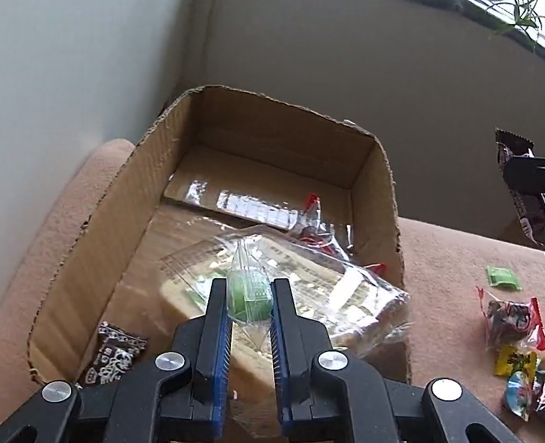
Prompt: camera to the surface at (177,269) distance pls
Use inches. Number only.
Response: 7.3

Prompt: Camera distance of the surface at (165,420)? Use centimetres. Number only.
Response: 6.6

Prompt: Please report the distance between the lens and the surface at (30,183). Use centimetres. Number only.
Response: 21.7

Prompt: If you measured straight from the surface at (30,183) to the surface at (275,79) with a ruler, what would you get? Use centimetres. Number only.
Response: 55.4

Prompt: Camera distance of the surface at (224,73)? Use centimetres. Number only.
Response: 67.4

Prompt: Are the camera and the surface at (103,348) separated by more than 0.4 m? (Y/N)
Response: N

